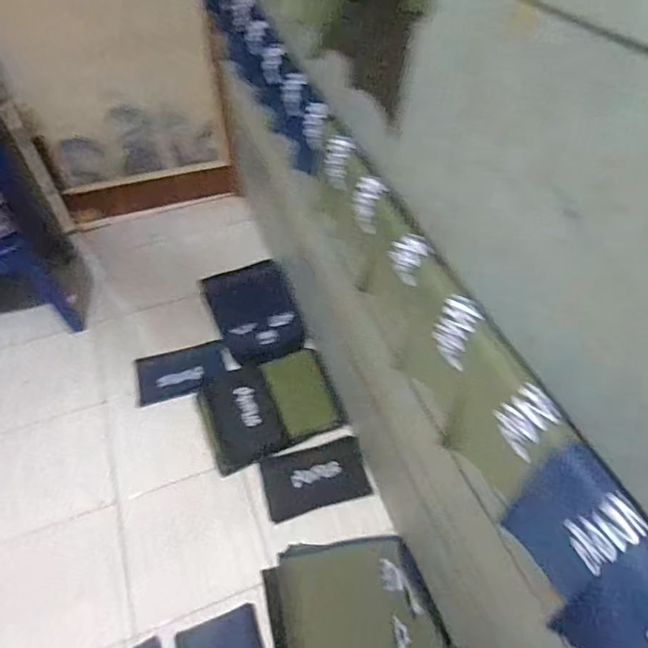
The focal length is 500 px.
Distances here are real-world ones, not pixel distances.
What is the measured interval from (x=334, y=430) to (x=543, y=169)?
1324 millimetres

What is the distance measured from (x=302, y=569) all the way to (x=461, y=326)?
1.15 metres

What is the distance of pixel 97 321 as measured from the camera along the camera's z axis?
218.8 cm

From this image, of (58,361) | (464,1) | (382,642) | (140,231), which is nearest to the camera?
(464,1)

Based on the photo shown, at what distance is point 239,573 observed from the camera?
147.4cm

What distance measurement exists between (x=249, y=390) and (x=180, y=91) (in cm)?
141.7

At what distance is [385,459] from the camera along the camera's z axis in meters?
1.62

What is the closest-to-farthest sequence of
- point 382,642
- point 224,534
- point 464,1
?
point 464,1 < point 382,642 < point 224,534

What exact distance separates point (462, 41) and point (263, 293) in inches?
68.35

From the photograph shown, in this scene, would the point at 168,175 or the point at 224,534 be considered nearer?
the point at 224,534

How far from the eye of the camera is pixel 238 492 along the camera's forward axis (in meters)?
1.62

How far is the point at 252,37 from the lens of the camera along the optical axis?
118.2 cm

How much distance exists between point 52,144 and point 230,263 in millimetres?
925

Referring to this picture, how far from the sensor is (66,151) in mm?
2290

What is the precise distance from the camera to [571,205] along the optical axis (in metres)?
0.49

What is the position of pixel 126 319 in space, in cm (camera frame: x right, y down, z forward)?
(-87.3, -1.8, 225.1)

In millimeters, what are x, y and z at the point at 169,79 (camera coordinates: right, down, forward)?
(-673, -1064, 2239)

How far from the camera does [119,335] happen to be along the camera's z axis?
2207mm

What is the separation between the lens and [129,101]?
226.6cm

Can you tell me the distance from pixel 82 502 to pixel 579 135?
1.72 meters

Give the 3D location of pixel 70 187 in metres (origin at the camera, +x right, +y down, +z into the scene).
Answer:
(-1.175, -0.633, 2.381)

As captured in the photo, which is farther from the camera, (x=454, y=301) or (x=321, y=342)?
(x=321, y=342)

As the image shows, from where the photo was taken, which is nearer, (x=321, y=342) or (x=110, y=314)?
(x=321, y=342)
